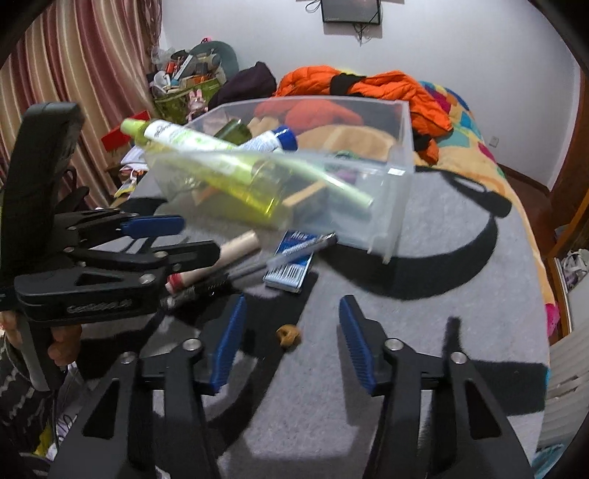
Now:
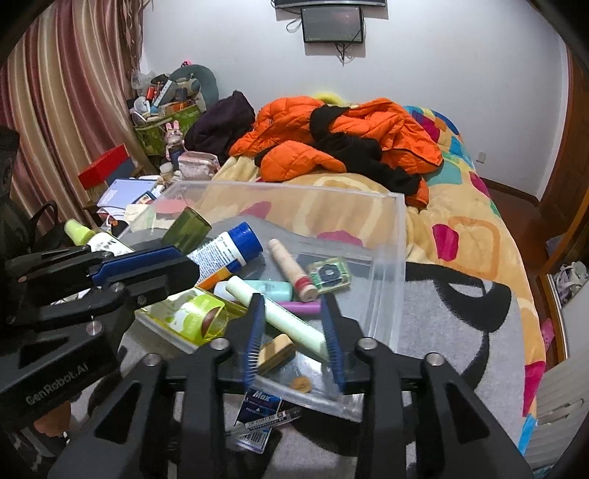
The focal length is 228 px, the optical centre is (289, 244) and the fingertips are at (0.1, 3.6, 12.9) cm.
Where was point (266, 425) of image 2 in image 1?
[304, 248]
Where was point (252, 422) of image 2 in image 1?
[291, 247]
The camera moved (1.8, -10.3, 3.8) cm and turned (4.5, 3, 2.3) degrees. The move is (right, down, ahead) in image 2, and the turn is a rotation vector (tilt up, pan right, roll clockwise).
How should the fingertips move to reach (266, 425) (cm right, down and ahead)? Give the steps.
Match in image 1: (304, 248)
Lens distortion: too large to triangulate
Estimated depth ~ 11.7 cm
Right of the camera ~ -1.5 cm
Down from the camera ~ 12.1 cm
Offset = (right, down, depth) - fingertips = (-1.5, 12.1, 11.7) - (0.1, 3.6, 12.9) = (-1.6, 8.5, -1.2) cm
Between the fingers? no
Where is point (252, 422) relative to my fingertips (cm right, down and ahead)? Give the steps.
Match in image 1: (291, 247)
Lens distortion: too large to triangulate
Estimated depth ~ 11.9 cm
Right of the camera ~ -2.5 cm
Down from the camera ~ 12.1 cm
Offset = (right, down, depth) - fingertips = (-2.5, 12.1, 11.9) - (0.1, 3.6, 12.9) = (-2.6, 8.5, -1.0) cm
Between the fingers? no
